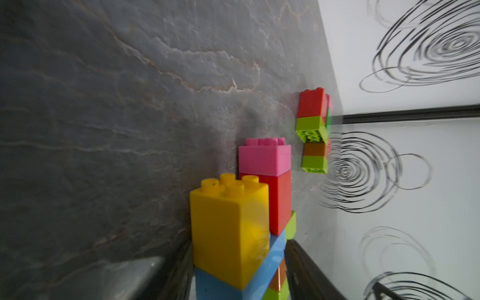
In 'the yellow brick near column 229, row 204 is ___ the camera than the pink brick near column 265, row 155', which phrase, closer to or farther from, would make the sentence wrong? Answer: Farther from.
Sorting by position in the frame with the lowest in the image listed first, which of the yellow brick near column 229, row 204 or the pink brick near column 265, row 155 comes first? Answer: The yellow brick.
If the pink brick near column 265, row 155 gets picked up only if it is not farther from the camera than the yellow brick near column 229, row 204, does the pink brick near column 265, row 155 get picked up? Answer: No.
